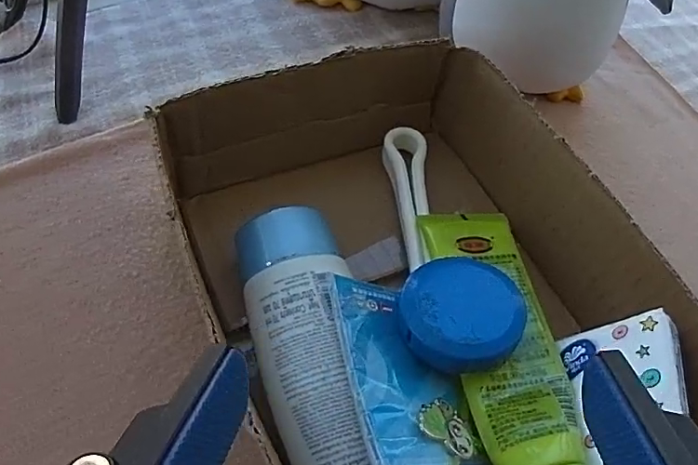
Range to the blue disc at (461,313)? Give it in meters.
0.212 m.
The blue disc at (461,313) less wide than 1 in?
No.
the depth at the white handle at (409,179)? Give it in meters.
0.290 m.
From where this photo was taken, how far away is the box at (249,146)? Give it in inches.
10.8 in.
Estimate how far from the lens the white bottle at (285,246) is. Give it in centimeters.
22.6 cm.
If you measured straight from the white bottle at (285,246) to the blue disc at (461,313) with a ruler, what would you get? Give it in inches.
2.9 in.
